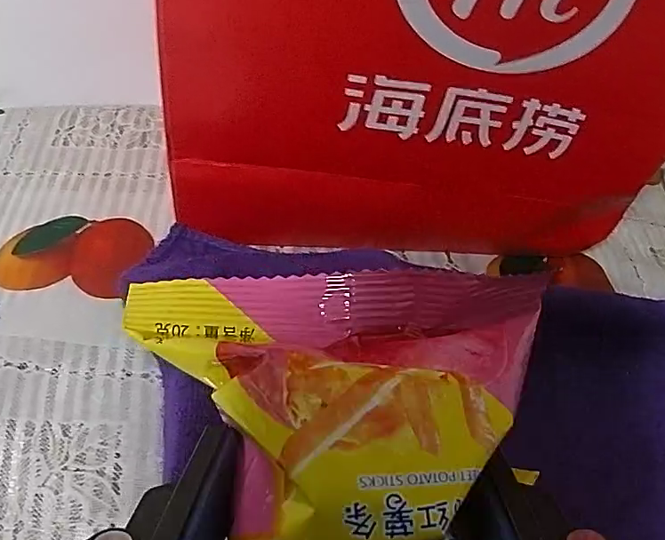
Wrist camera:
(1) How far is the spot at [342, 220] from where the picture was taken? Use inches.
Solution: about 9.4in
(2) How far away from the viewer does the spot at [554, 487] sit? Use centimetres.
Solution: about 19.7cm
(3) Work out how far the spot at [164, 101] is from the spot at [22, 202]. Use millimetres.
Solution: about 121mm
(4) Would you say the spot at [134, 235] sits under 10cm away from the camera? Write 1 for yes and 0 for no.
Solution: 0
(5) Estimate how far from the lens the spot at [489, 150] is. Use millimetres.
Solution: about 209mm
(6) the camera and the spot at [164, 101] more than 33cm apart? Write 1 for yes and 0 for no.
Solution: 0
